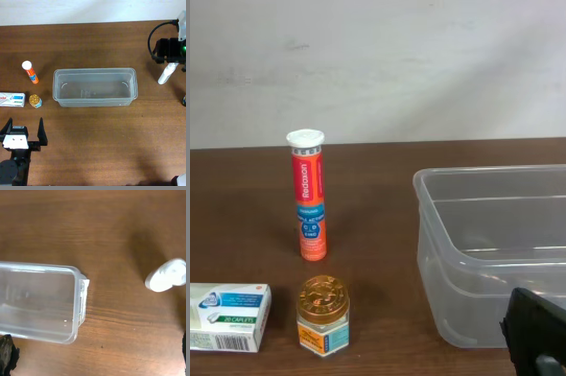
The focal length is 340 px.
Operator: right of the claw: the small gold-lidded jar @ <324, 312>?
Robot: No
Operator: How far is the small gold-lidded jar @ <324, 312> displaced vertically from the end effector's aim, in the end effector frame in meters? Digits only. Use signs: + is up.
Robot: -0.113
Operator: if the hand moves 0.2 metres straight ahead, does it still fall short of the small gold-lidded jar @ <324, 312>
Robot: No
